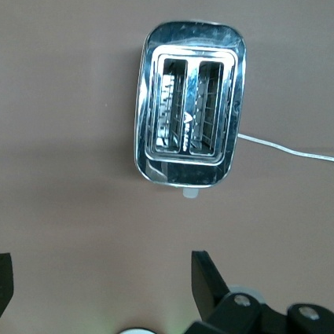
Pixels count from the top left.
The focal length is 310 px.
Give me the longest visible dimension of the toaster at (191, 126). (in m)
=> 0.245 m
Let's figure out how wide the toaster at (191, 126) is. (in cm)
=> 15.7 cm
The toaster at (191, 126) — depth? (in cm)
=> 45.7 cm
